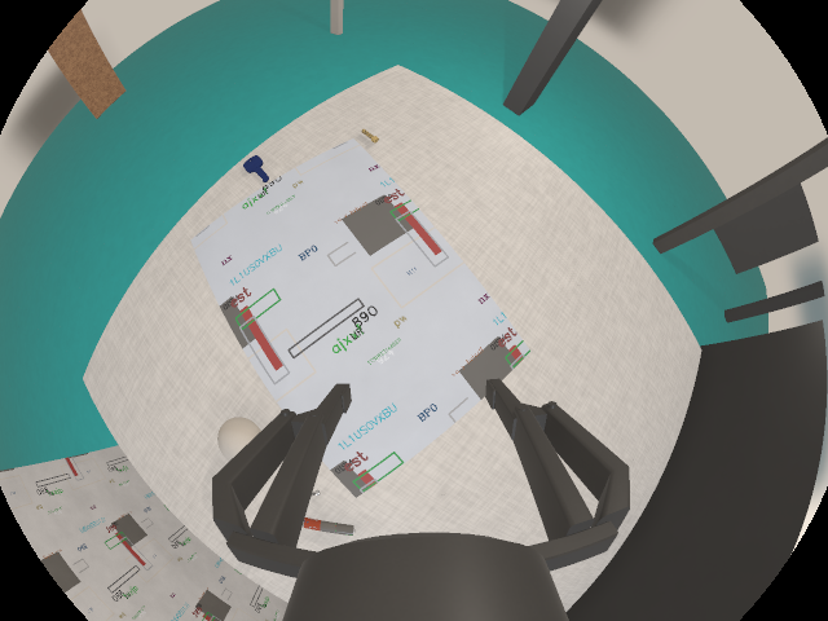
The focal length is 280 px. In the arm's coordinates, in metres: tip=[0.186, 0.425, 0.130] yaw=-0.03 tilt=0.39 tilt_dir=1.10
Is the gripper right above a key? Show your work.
Key: at (256, 167)
Where the gripper would land: (403, 384)
Gap right in the image ≈ -0.158 m
Gap up in the image ≈ 0.220 m
Image right, in the arm's axes = (cos(yaw), sin(yaw)) = (cos(-0.03), sin(-0.03)) = (1.000, -0.030)
Image up, in the arm's axes = (-sin(yaw), cos(yaw)) = (0.030, 1.000)
Move = gap right · image right + gap up · image up = -0.158 · (1.000, -0.030) + 0.220 · (0.030, 1.000) = (-0.151, 0.225) m
Target = tip + move = (0.186, 0.425) + (-0.151, 0.225) = (0.035, 0.650) m
Length of the move = √((-0.151)² + 0.225²) = 0.271 m
Lined up (within 0.02 m)? 0.271 ≥ 0.02, so no
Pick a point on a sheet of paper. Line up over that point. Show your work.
Sheet of paper: at (356, 309)
Where the gripper would land: (403, 384)
Gap right in the image ≈ -0.039 m
Gap up in the image ≈ 0.064 m
Image right, in the arm's axes = (cos(yaw), sin(yaw)) = (cos(-0.03), sin(-0.03)) = (1.000, -0.030)
Image up, in the arm's axes = (-sin(yaw), cos(yaw)) = (0.030, 1.000)
Move = gap right · image right + gap up · image up = -0.039 · (1.000, -0.030) + 0.064 · (0.030, 1.000) = (-0.037, 0.065) m
Target = tip + move = (0.186, 0.425) + (-0.037, 0.065) = (0.149, 0.490) m
Length of the move = √((-0.037)² + 0.065²) = 0.075 m
Lined up already (within 0.02 m)? 0.075 ≥ 0.02, so no
